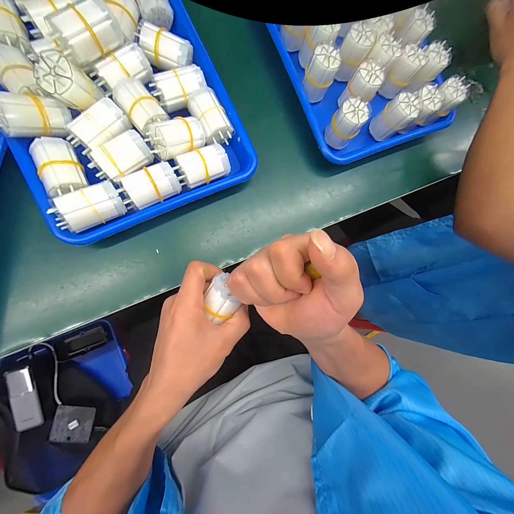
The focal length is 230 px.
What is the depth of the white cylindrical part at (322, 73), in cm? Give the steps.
Edge pixels: (333, 46), (307, 99)
True size ≈ 8.0 cm
Size in the image = √((333 − 307)² + (99 − 46)²) = 59 px
Depth = focal length × true size / size in the image = 230 × 8.0 / 59 = 31.2 cm
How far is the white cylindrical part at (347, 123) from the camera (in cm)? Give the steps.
Edge pixels: (363, 100), (329, 146)
True size ≈ 7.7 cm
Size in the image = √((363 − 329)² + (146 − 100)²) = 57 px
Depth = focal length × true size / size in the image = 230 × 7.7 / 57 = 31.1 cm
